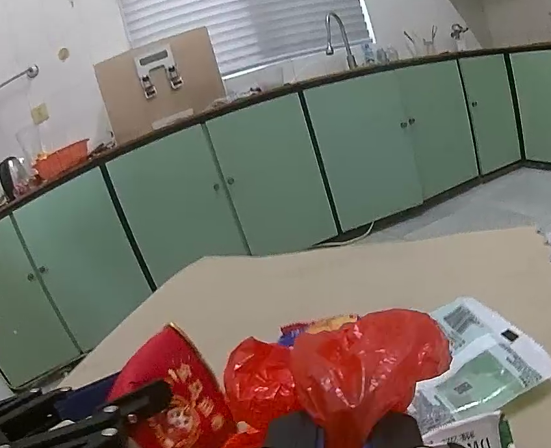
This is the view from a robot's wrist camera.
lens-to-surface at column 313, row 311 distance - 1.3 feet.
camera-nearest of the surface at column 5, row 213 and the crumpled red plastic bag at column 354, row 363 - The crumpled red plastic bag at column 354, row 363.
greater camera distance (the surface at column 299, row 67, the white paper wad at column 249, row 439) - No white paper wad in view.
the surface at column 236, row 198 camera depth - 5.6 feet.
